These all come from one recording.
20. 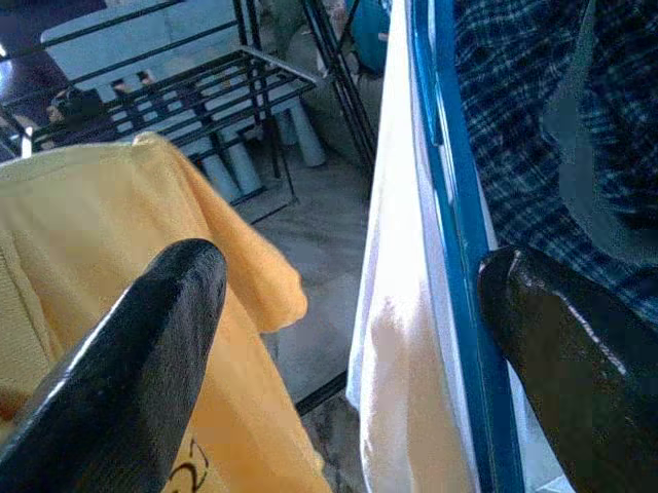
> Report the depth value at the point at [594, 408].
64 mm
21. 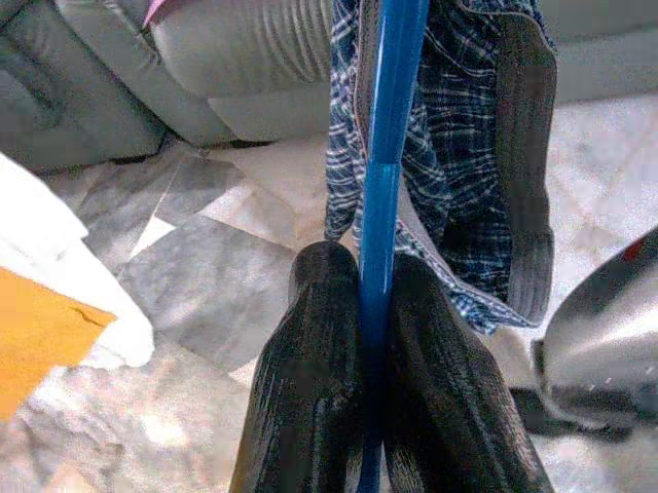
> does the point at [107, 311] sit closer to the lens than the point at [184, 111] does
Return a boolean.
true
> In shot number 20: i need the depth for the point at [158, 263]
81 mm
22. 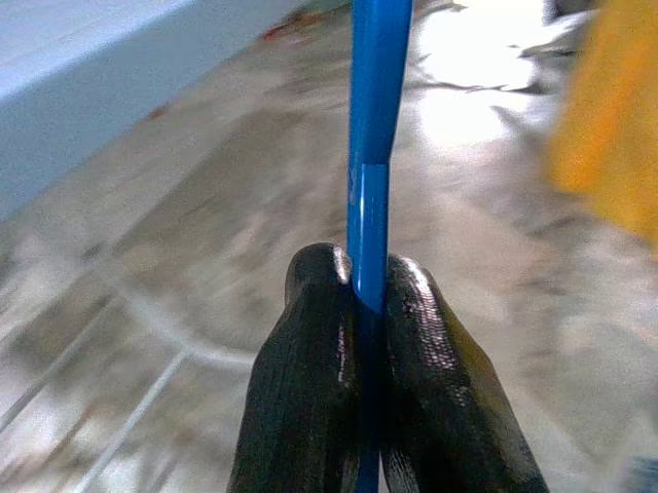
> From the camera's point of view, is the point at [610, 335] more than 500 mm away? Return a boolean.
true
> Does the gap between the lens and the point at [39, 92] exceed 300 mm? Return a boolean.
false
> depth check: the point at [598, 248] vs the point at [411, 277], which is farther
the point at [598, 248]
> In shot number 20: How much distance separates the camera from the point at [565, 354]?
71 mm
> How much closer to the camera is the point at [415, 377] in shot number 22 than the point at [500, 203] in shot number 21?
191 mm
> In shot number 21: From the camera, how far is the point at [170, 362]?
903 mm
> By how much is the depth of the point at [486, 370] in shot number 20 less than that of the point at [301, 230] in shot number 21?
877 mm
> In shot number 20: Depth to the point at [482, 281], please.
99 mm
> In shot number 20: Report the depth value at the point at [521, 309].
84 mm
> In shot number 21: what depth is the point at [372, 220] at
75 mm
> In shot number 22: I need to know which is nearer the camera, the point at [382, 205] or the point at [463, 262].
the point at [382, 205]
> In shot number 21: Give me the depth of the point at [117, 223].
1169 mm
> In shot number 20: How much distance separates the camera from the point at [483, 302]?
98 mm
